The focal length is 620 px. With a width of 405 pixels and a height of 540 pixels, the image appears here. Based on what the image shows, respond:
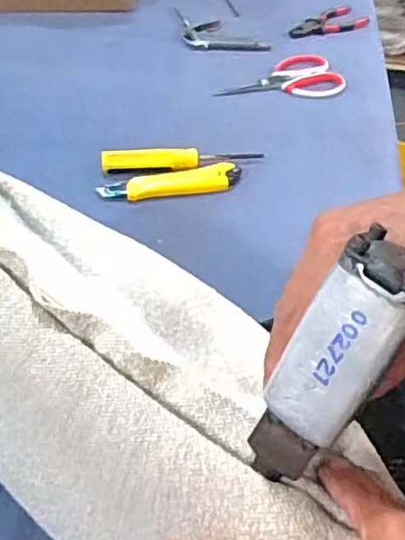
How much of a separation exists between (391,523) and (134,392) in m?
0.139

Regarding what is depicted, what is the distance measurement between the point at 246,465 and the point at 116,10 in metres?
0.889

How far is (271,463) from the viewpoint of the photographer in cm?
31.8

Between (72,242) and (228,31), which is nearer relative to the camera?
(72,242)

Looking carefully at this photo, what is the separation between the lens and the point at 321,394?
0.276 m

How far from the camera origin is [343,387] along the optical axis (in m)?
0.269

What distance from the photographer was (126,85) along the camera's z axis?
2.827 ft

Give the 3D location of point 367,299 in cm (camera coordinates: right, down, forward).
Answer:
(6.8, 1.2, 25.5)

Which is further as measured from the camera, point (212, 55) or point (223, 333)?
point (212, 55)

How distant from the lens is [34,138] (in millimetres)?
782

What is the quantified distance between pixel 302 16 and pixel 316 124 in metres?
0.303

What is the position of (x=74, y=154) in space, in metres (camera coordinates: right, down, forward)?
(-0.158, -0.144, 0.769)

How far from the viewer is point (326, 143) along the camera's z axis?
2.660ft

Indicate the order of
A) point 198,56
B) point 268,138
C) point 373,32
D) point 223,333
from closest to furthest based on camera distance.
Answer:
1. point 223,333
2. point 268,138
3. point 198,56
4. point 373,32

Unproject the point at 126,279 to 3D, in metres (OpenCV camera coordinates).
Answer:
(-0.050, 0.005, 0.423)

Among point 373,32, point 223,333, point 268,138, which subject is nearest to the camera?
point 223,333

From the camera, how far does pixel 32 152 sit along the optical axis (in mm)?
763

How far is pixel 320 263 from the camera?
0.305 m

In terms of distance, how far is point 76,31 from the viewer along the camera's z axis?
97.8 cm

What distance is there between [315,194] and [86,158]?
0.285 metres

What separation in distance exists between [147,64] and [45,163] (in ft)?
0.817

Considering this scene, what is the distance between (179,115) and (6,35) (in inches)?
14.81

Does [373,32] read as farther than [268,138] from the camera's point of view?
Yes
